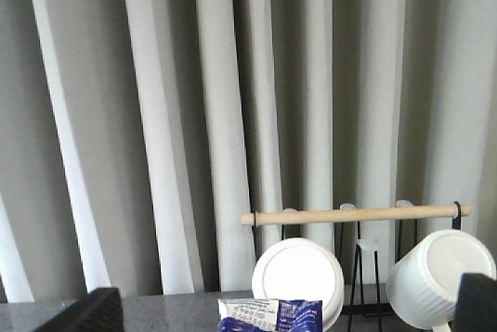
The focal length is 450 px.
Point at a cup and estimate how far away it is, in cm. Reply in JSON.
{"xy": [424, 279], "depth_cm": 41.7}
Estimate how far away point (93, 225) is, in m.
0.61
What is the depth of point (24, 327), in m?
0.59
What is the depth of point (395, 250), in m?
0.62
